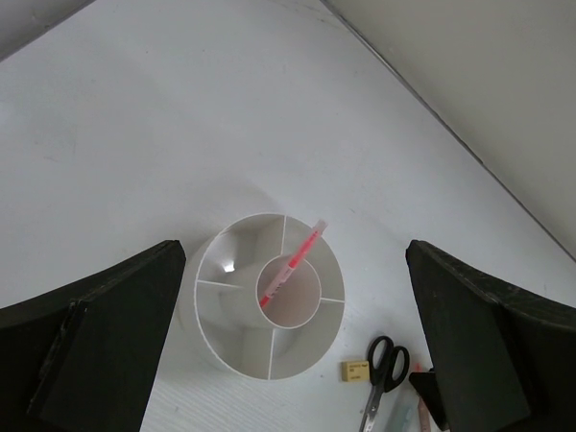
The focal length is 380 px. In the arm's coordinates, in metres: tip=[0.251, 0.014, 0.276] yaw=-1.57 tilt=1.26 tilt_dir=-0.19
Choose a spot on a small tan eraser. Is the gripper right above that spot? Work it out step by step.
Small tan eraser: at (352, 370)
Going straight down, the gripper lands at: (191, 290)
Offset right in the picture: about 0.216 m
Offset up in the picture: about -0.077 m
Picture right, in the arm's axes = (cos(yaw), sin(yaw)) = (cos(-1.57), sin(-1.57)) = (0.001, -1.000)
Picture up, in the arm's axes = (-sin(yaw), cos(yaw)) = (1.000, 0.001)
Move = offset right * picture right + offset up * picture up = 0.216 * (0.001, -1.000) + (-0.077) * (1.000, 0.001) = (-0.077, -0.216) m
Goal = tip + move = (0.251, 0.014) + (-0.077, -0.216) = (0.174, -0.202) m
Length of the move = sqrt((-0.077)^2 + (-0.216)^2) = 0.229 m
Lined up (within 0.02 m)? 0.229 >= 0.02, so no
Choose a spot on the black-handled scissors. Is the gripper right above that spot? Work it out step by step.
Black-handled scissors: at (382, 370)
Going straight down, the gripper lands at: (191, 290)
Offset right in the picture: about 0.266 m
Offset up in the picture: about -0.080 m
Picture right, in the arm's axes = (cos(yaw), sin(yaw)) = (cos(-1.57), sin(-1.57)) = (0.001, -1.000)
Picture up, in the arm's axes = (-sin(yaw), cos(yaw)) = (1.000, 0.001)
Move = offset right * picture right + offset up * picture up = 0.266 * (0.001, -1.000) + (-0.080) * (1.000, 0.001) = (-0.080, -0.266) m
Goal = tip + move = (0.251, 0.014) + (-0.080, -0.266) = (0.171, -0.252) m
Length of the move = sqrt((-0.080)^2 + (-0.266)^2) = 0.278 m
Lined up (within 0.02 m)? 0.278 >= 0.02, so no
